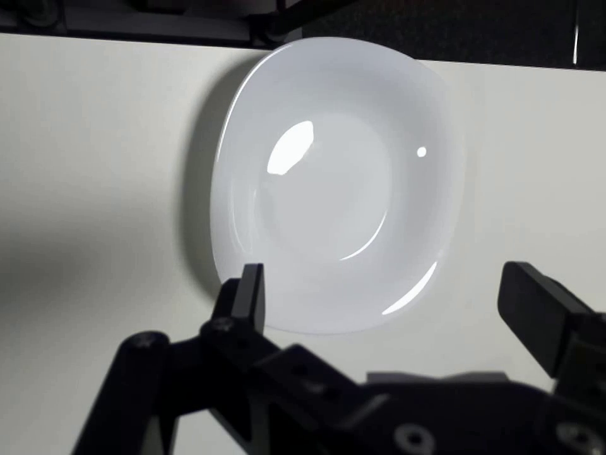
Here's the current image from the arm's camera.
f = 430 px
Measured from the camera, the plate at (328,184) is thirty-four centimetres away.
From the point at (95,149) to the plate at (328,184) it is seventeen centimetres.
Behind the point at (449,404), at a greater camera distance, sits the point at (308,212), by twenty-six centimetres.
As the crow flies, the point at (393,102) to the point at (138,394) is thirty centimetres.
Looking at the point at (494,148) and the point at (102,208), the one further back is the point at (494,148).
The range from the camera to the point at (138,394) is nine centimetres.
The point at (393,102) appears at a camera distance of thirty-four centimetres.
